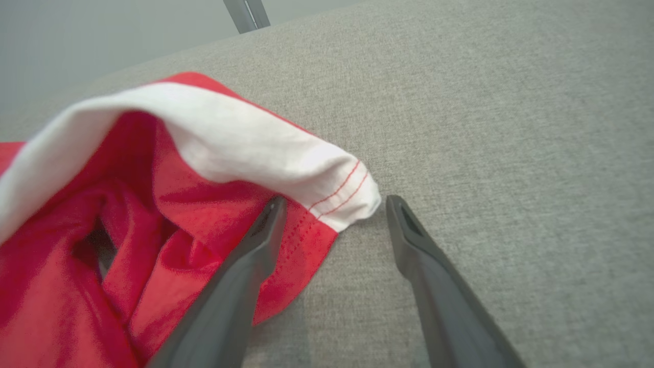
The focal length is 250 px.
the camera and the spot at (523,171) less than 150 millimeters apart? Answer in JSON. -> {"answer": true}
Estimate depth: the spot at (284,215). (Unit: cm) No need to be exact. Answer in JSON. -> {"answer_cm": 10}
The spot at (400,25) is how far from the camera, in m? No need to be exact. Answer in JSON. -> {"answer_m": 0.19}
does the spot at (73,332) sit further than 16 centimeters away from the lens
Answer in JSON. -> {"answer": false}
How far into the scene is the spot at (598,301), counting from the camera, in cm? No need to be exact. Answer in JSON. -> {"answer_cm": 8}
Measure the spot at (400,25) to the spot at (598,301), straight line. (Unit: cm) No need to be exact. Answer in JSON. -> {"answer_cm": 20}
